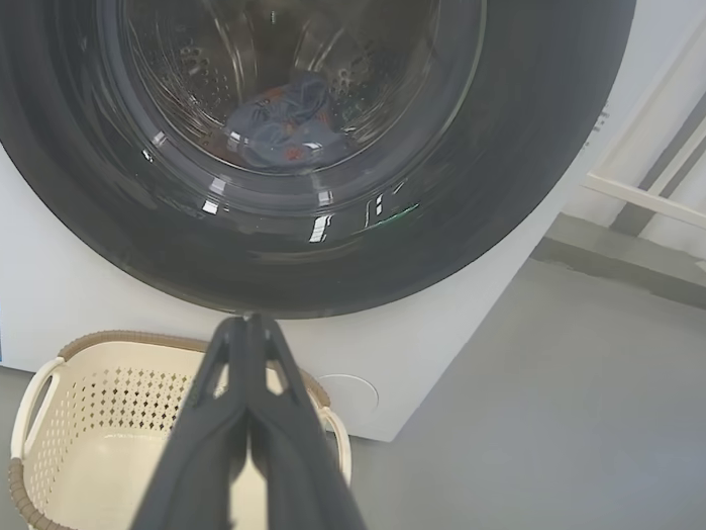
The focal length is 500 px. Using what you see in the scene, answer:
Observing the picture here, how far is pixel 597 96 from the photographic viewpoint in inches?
14.82

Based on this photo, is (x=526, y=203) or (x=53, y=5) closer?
(x=53, y=5)

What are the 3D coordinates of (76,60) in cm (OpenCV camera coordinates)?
(-21.2, -15.9, 34.3)

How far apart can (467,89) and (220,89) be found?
0.210 m

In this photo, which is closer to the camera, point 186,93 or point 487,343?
point 186,93

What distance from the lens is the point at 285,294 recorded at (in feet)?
1.504

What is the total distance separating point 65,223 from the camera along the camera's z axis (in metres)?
0.391

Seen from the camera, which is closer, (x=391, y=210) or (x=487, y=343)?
(x=391, y=210)

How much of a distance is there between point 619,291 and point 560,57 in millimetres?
1269

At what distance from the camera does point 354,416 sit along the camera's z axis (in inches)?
24.94

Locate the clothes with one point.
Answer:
(286, 128)

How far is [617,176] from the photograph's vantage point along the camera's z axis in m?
1.463

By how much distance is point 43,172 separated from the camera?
0.362m

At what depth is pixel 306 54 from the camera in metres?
0.430

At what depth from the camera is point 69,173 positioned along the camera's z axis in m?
0.368

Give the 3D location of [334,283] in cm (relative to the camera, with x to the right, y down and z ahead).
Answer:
(-1.7, 1.8, 45.8)

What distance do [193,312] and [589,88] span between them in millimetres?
399

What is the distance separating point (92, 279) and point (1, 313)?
119mm
